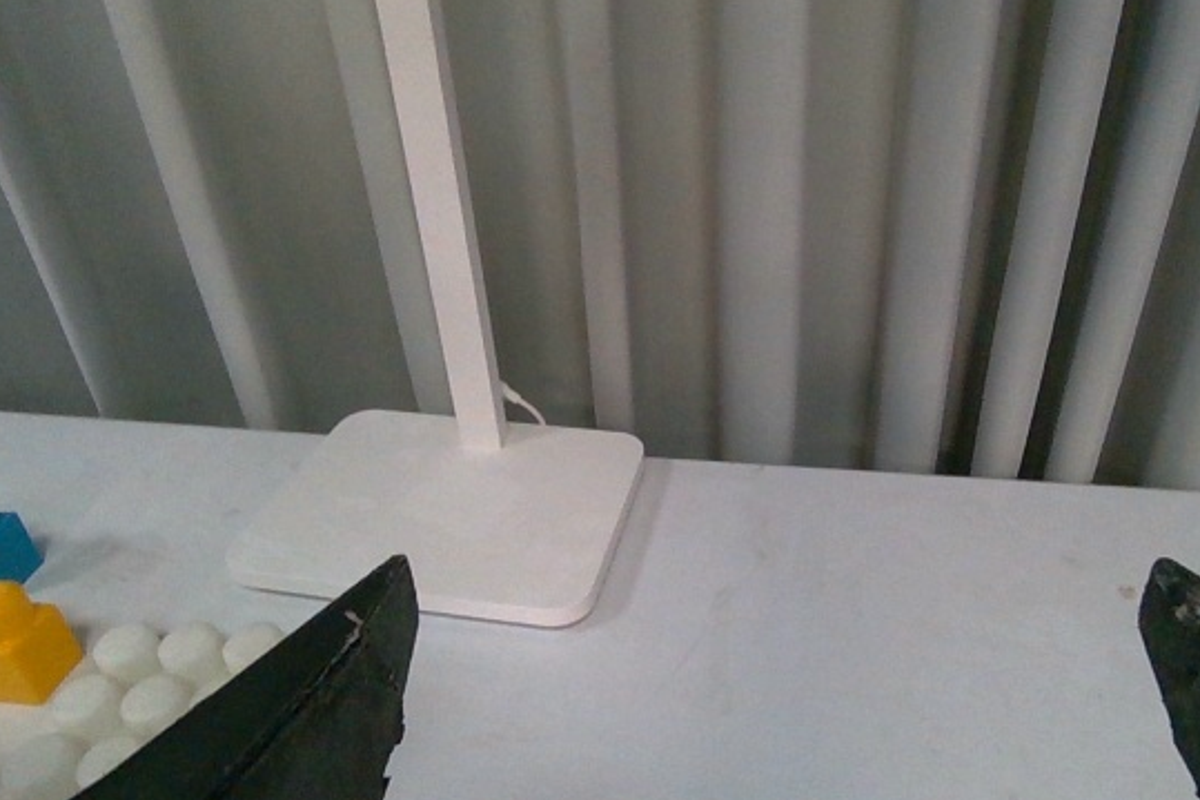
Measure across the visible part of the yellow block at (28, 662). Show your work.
Physical span ≈ 4.9 cm
Opposite edges: (28, 600), (28, 703)
Span in pixels = 703 - 600 = 103 px
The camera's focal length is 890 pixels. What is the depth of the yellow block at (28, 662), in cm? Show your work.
Depth = focal length · physical span / span in pixels = 890 · 4.9 / 103 = 42.3 cm
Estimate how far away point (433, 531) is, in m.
0.509
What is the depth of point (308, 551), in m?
0.495
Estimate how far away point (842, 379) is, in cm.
61.4
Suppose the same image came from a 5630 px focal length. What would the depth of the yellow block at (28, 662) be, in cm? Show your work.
Depth = focal length · physical span / span in pixels = 5630 · 4.9 / 103 = 267.8 cm
